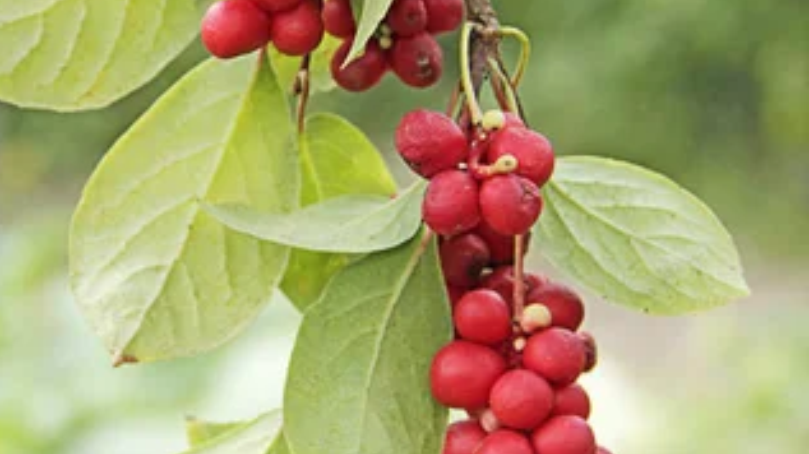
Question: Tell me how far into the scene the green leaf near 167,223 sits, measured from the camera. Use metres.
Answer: 0.411

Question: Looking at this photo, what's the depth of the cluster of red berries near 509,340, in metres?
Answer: 0.388

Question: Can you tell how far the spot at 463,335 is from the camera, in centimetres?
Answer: 39.0

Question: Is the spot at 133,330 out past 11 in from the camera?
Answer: yes

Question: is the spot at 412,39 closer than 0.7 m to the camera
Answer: yes

